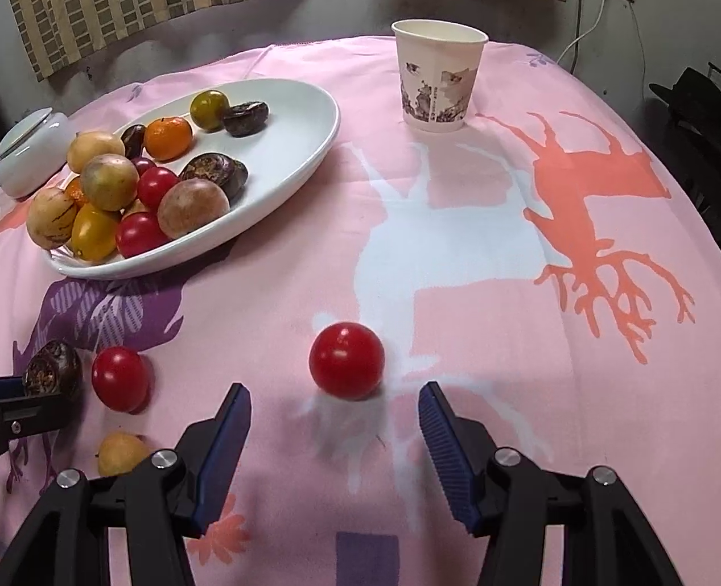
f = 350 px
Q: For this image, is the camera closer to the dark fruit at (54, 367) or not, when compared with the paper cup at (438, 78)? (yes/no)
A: yes
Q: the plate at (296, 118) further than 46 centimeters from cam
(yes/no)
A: no
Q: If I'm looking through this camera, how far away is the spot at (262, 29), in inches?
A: Estimated at 28.4 inches.
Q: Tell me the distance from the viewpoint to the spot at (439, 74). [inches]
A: About 8.3 inches.
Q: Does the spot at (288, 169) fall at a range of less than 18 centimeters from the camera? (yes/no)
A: no
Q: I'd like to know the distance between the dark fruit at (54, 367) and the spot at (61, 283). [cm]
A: 10.0 centimeters or so.
